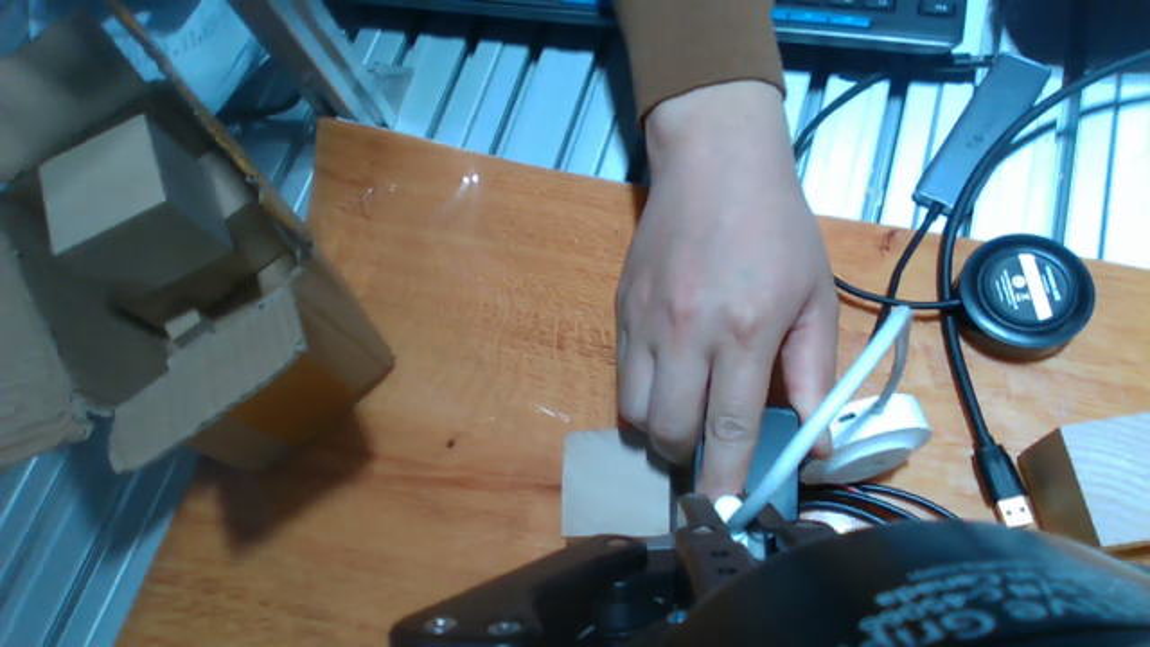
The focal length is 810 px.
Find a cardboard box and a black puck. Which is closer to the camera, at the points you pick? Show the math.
Cardboard box: pixel (238, 392), depth ≈ 31.6 cm
Black puck: pixel (1025, 279), depth ≈ 39.1 cm
Depths: 31.6 < 39.1
Answer: cardboard box
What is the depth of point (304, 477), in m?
0.441
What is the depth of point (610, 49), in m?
0.522
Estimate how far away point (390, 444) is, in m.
0.440
